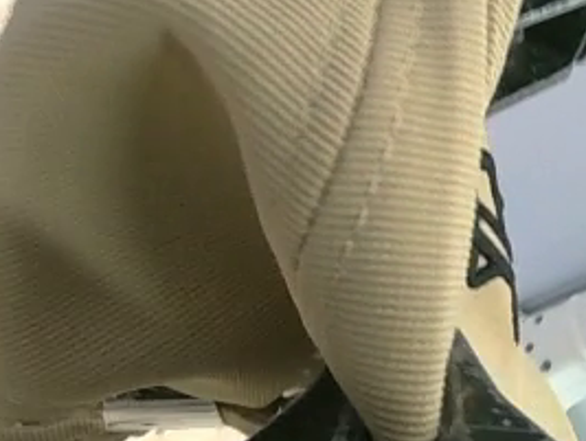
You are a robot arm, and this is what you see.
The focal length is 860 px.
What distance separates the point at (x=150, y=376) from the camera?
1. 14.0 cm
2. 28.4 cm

1.

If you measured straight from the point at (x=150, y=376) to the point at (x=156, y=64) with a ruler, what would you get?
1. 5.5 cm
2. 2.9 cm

1.

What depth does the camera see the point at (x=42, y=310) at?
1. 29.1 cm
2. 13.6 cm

2.

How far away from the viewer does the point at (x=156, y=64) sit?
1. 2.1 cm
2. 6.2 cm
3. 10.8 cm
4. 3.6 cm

3.

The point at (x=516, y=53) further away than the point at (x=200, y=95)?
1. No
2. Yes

2.

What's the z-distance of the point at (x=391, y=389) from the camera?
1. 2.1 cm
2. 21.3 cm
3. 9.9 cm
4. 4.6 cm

3.

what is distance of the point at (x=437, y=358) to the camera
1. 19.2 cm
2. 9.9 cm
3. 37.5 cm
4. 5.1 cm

2.

